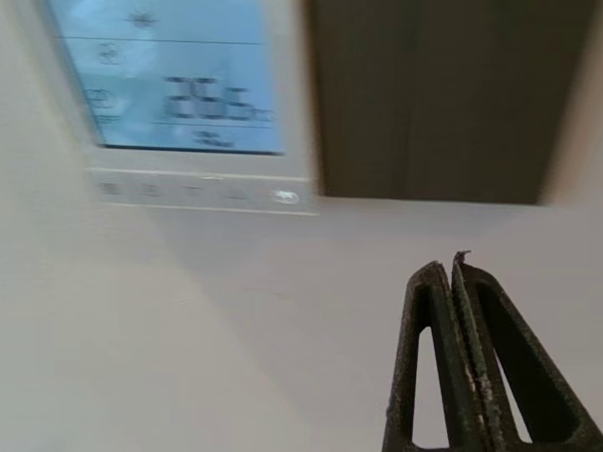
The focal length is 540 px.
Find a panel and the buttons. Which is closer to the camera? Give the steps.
Panel: at (174, 83), depth ~ 16.8 cm
Buttons: at (199, 192), depth ~ 19.6 cm
Comparison: 16.8 < 19.6
Answer: panel
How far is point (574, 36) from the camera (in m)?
0.156
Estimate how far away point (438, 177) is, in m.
0.193
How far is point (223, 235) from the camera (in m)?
0.232
